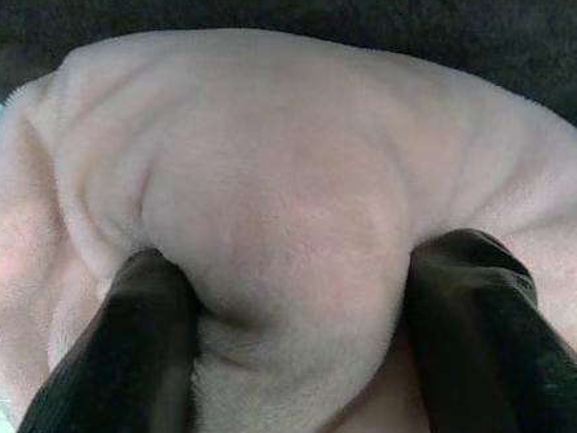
What depth does the camera see the point at x=297, y=318 at in inches? Close to 2.8 in.
What depth does the camera see the point at x=99, y=326 at in inches? Close to 2.5 in.
What depth does the camera see the point at x=159, y=119 at in inches? Close to 3.5 in.
What depth does the camera see the point at x=267, y=207 at in inches? Close to 2.8 in.
What depth does the camera see the point at x=21, y=321 at in inches? Close to 3.9 in.
